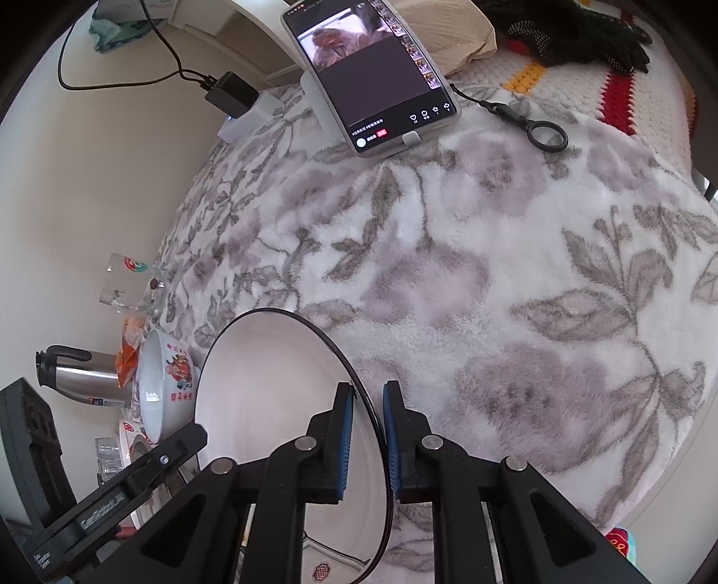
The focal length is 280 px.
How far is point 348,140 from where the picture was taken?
0.156m

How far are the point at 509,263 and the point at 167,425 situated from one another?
0.887 ft

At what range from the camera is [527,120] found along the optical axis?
0.110m

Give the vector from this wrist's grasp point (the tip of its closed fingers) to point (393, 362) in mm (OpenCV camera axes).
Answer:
(14, -14, 6)

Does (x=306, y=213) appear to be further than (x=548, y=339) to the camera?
Yes

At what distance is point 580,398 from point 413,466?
3.08 inches

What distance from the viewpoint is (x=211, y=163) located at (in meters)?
0.382

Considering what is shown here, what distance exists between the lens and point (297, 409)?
0.519 feet

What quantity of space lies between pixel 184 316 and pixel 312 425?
284 millimetres

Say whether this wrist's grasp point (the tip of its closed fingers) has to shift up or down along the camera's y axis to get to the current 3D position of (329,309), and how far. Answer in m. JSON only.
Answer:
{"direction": "up", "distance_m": 0.041}

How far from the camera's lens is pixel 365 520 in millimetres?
107

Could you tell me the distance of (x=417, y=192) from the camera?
0.477ft

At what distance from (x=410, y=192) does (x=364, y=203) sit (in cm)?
3.1

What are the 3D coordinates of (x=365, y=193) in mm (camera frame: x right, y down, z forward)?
(1, -79, 164)

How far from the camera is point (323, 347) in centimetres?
14.5

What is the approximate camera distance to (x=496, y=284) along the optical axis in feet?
0.378

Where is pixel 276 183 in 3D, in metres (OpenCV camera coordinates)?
(-0.082, -0.124, 0.228)

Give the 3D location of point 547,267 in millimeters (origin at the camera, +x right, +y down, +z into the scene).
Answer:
(83, -22, 103)

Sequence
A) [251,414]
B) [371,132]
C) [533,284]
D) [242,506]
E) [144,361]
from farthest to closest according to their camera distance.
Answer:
[144,361] > [251,414] > [371,132] > [533,284] > [242,506]

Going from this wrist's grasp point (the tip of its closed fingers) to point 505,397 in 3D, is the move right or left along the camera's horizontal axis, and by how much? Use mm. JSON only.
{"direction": "right", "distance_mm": 60}

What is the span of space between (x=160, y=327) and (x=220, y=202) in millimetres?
209

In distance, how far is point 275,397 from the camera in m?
0.169

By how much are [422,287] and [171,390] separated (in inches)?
8.24

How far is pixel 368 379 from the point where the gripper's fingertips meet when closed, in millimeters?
12

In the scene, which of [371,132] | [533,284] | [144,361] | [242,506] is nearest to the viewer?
[242,506]

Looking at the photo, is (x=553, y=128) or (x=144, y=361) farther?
(x=144, y=361)

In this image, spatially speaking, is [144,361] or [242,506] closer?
[242,506]
